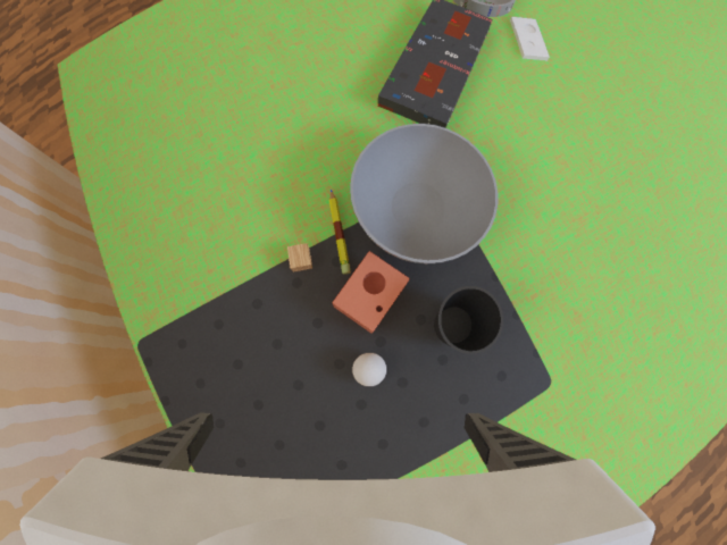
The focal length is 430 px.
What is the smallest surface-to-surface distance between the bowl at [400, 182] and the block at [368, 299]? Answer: Approximately 1.1 cm.
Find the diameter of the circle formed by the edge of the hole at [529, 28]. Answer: Approximately 2.3 cm.
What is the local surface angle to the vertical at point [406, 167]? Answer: Approximately 51 deg.
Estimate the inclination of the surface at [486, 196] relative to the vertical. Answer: Approximately 18 deg.
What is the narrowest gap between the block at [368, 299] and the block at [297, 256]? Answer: Approximately 5.1 cm.
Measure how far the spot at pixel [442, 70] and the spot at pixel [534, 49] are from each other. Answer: Approximately 18.8 cm.
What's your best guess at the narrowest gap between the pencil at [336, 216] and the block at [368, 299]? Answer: Approximately 0.8 cm.
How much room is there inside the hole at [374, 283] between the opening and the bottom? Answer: Approximately 2.1 cm.
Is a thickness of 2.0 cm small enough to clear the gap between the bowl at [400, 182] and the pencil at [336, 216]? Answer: Yes.
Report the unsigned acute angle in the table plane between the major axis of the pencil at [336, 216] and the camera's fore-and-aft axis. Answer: Approximately 15 deg.
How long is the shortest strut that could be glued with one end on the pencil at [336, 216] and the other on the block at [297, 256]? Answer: Approximately 3.6 cm.
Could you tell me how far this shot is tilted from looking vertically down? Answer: Approximately 11 deg.
